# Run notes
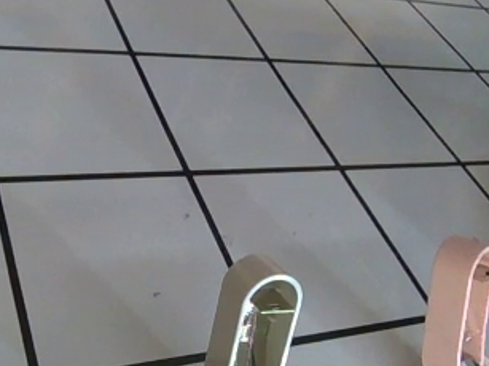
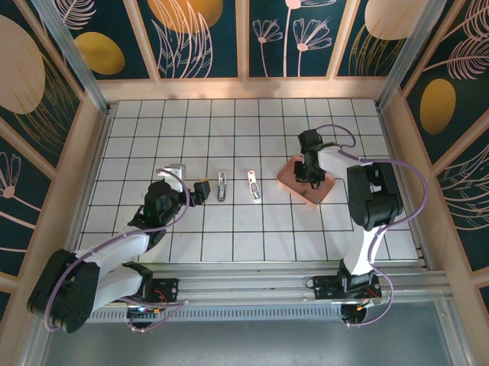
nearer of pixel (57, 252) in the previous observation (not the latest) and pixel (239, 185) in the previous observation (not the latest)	Pixel (57, 252) in the previous observation (not the latest).
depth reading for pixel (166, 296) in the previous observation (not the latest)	26.7 centimeters.
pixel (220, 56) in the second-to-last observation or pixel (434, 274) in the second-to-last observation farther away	Pixel (220, 56) in the second-to-last observation.
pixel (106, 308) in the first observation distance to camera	25.0 centimeters.
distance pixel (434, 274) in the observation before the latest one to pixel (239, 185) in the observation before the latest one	11.0 centimeters.
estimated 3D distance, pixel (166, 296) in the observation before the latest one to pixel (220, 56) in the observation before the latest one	20.0 centimeters.
